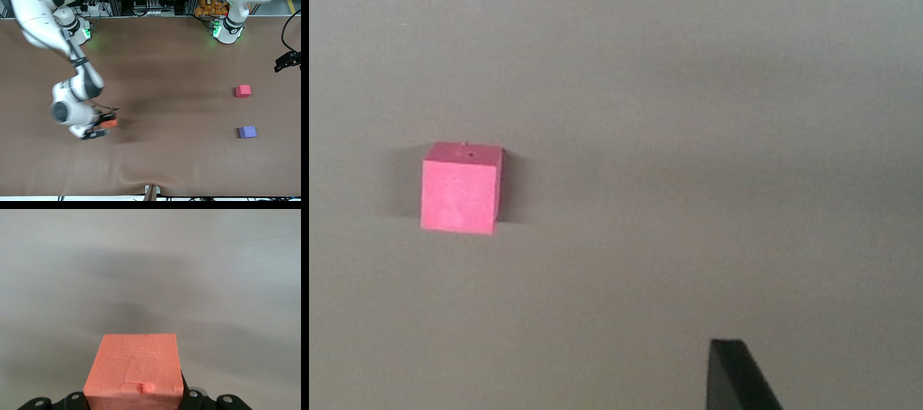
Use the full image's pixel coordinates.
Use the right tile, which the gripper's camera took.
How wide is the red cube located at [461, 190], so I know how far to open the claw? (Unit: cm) 6.6 cm
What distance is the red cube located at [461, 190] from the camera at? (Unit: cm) 57.2 cm
